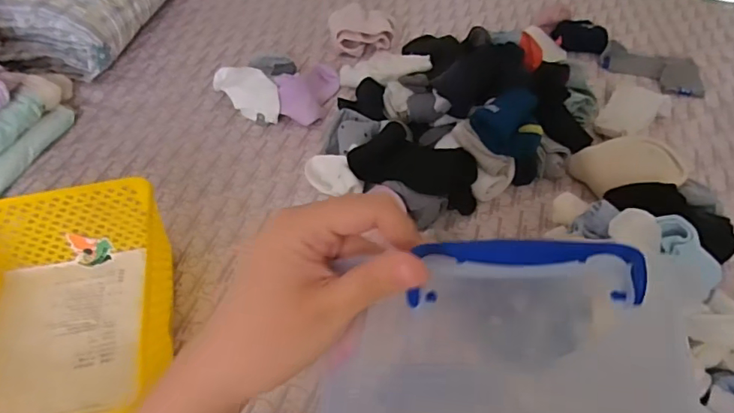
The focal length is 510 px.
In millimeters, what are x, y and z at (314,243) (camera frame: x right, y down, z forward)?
(-24, 17, 235)

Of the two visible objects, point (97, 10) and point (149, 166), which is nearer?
point (149, 166)

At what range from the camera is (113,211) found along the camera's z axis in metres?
0.583

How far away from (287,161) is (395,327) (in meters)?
0.318

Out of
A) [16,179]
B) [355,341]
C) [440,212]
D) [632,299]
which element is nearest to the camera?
[632,299]

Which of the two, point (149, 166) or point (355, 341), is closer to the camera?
point (355, 341)

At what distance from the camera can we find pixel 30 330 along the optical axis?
1.785 ft

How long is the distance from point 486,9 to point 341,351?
2.509ft

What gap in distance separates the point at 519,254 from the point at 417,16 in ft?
2.728

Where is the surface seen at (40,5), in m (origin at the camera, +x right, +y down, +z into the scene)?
(-0.498, -0.306, 0.790)

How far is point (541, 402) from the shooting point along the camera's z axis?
1.586 feet

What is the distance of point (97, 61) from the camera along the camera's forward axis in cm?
83.4

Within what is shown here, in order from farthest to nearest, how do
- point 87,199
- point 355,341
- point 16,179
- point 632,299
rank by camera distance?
point 16,179
point 87,199
point 355,341
point 632,299

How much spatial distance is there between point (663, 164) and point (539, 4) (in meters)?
0.497

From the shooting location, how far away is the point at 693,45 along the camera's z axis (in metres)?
0.887

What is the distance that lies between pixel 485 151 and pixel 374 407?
0.328m

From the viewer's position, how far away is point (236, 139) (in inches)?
30.41

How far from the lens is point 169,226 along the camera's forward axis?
66.3 centimetres

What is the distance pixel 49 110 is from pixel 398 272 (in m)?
0.748

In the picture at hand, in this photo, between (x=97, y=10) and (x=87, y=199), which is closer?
(x=87, y=199)

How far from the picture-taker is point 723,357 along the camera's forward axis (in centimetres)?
47.0

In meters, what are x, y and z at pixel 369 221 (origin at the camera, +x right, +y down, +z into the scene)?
(0.001, 0.007, 0.239)

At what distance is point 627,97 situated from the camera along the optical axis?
2.521 feet
